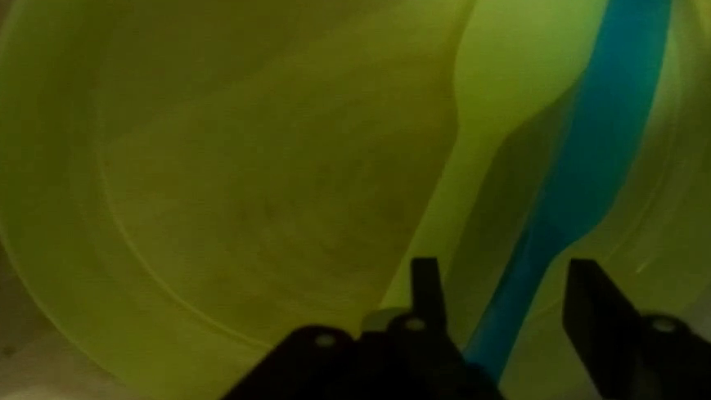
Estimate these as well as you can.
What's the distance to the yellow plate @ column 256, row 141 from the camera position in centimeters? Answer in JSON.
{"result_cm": 15.2}
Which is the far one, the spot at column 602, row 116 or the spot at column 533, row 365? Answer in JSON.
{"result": "spot at column 533, row 365"}
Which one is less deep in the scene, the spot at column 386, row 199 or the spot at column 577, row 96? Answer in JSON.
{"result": "spot at column 577, row 96"}
